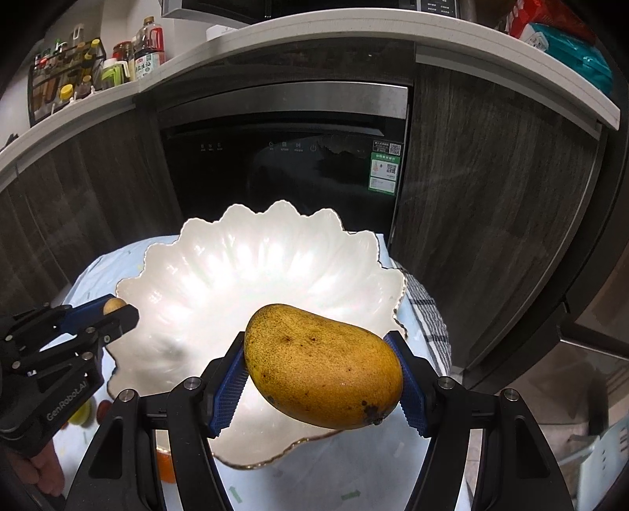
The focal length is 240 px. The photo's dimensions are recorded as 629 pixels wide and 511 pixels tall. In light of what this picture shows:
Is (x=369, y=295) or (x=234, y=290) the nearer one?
(x=369, y=295)

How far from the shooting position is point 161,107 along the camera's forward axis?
15.65 inches

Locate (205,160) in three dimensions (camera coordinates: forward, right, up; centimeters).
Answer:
(46.5, -25.7, 25.0)

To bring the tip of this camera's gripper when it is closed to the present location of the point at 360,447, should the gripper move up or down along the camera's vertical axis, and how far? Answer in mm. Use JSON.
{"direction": "down", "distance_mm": 102}

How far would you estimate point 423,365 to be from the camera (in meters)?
0.083

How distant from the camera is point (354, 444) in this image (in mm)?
155

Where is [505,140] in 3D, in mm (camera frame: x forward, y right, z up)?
(219, 255, 179)

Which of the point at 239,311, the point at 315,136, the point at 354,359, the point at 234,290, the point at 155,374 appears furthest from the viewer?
the point at 315,136

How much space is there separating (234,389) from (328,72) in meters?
0.382

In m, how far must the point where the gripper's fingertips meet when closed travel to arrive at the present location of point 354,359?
0.047

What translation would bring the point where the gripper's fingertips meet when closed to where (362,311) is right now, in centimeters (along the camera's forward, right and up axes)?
(9.4, 4.0, -0.1)

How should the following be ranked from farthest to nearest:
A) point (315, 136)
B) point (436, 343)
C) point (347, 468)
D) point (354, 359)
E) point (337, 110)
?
point (315, 136), point (337, 110), point (436, 343), point (347, 468), point (354, 359)

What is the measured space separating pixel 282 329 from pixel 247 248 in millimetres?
216

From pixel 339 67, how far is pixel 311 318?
34.5 cm

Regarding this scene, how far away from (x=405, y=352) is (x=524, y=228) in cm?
36.1

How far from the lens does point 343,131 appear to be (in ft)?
1.054

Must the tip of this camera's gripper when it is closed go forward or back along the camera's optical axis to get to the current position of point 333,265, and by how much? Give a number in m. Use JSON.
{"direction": "forward", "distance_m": 0.140}

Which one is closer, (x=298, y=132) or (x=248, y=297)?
(x=248, y=297)

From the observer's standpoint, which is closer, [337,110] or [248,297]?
[248,297]

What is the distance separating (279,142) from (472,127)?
1.017 feet

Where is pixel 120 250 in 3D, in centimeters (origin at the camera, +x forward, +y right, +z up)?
(34.5, -37.5, 4.0)

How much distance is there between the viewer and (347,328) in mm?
98

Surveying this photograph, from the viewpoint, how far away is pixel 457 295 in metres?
0.426

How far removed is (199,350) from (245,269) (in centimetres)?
11.6

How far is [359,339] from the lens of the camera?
9.2 cm

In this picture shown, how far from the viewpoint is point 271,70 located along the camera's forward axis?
0.283 meters

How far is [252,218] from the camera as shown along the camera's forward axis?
0.294 meters
